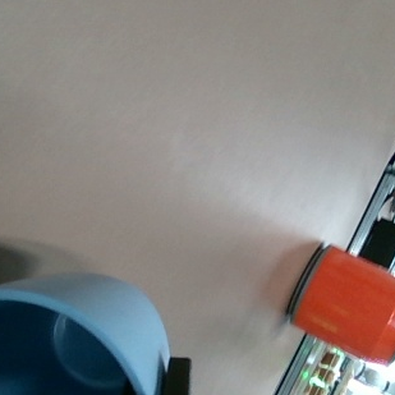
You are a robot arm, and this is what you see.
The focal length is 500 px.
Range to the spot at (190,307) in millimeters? roughly 446 mm
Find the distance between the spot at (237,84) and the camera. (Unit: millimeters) roughly 340 mm
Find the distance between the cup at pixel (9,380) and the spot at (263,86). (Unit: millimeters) roughly 279 mm
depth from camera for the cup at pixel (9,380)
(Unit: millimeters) roughly 188 mm
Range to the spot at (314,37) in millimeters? roughly 444 mm
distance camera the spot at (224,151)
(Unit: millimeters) roughly 368 mm
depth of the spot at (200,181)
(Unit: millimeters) roughly 353 mm
